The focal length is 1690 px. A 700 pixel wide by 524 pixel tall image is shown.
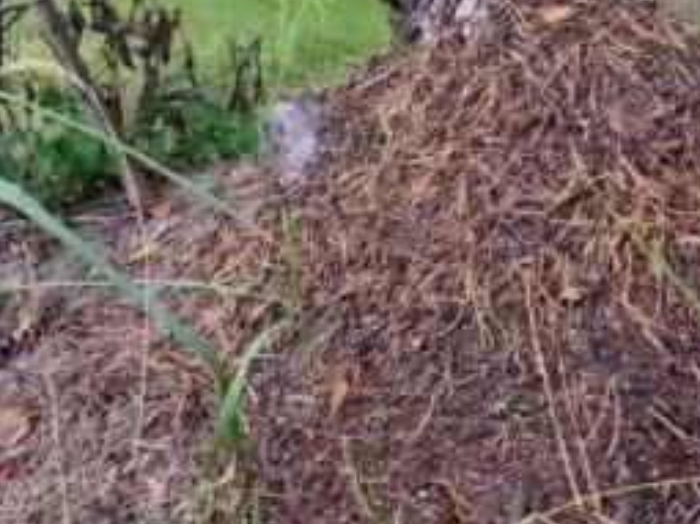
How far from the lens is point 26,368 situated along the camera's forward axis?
319 centimetres

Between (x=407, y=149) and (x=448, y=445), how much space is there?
66 centimetres

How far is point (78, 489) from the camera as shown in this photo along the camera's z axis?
9.37ft

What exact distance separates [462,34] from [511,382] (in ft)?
2.69

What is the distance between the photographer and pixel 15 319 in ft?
10.9

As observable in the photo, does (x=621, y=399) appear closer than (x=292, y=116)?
Yes

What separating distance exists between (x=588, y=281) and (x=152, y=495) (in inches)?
32.1

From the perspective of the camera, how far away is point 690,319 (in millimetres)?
2844

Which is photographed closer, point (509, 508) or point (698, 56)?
point (509, 508)

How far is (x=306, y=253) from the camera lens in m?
3.08

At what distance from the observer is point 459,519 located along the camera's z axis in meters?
2.62

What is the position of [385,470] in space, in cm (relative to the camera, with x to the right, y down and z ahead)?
(6, 34, 272)

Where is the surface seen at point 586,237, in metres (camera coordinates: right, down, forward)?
(0.40, -0.04, 2.92)

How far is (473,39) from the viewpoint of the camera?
3264mm

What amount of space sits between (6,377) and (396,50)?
1.03 m

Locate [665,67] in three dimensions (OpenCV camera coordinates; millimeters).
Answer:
(579, -358, 3155)

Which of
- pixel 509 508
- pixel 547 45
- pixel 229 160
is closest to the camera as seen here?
pixel 509 508

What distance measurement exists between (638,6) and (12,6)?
1.28m

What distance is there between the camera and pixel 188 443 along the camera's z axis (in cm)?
286

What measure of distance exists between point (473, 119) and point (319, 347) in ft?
1.80

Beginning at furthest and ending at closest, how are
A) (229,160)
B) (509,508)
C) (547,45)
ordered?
1. (229,160)
2. (547,45)
3. (509,508)

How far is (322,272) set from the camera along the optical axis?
304 cm

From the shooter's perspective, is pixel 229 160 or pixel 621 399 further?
pixel 229 160
